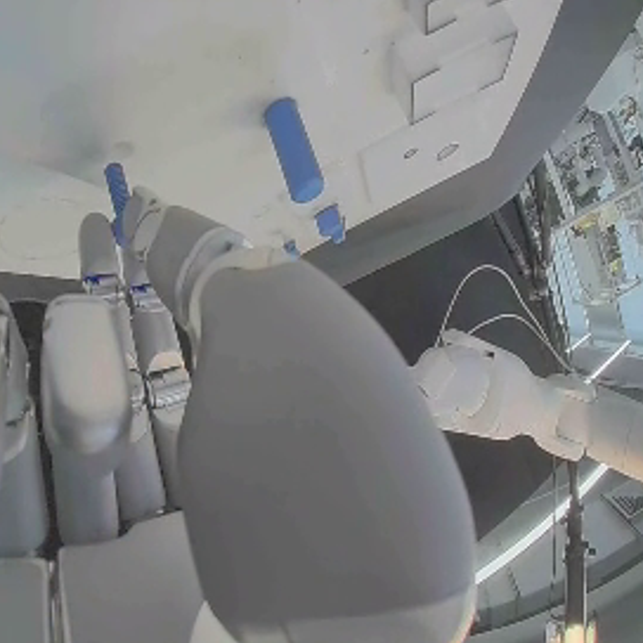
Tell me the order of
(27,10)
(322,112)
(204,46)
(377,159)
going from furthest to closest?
(377,159) → (322,112) → (204,46) → (27,10)

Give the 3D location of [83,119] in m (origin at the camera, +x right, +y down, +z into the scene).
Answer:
(-0.087, -0.065, 0.088)

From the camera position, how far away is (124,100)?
0.094 metres

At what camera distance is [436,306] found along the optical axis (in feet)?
2.484

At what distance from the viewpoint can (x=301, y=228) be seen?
312 millimetres

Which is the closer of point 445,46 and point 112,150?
point 112,150

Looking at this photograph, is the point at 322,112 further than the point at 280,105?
Yes

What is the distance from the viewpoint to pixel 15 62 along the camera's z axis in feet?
0.174

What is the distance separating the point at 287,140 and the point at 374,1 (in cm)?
6.5

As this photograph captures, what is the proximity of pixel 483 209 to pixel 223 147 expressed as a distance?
25.15 inches

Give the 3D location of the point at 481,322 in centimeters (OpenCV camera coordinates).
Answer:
(39.2, 0.3, 75.3)

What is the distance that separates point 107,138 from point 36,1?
6.1cm

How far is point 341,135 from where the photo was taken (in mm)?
197

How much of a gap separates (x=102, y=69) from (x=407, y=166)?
25.1cm

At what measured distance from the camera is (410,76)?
0.146 m

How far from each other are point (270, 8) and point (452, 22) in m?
0.089

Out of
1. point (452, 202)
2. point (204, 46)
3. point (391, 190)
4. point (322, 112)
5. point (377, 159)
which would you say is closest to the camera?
point (204, 46)

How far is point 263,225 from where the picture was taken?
0.913 feet

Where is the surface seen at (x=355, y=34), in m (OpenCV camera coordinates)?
(0.023, -0.104, 0.126)

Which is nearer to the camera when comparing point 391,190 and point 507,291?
point 391,190

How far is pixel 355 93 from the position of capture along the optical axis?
6.53 inches

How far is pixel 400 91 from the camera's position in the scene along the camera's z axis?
164 millimetres

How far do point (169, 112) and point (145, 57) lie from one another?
28mm
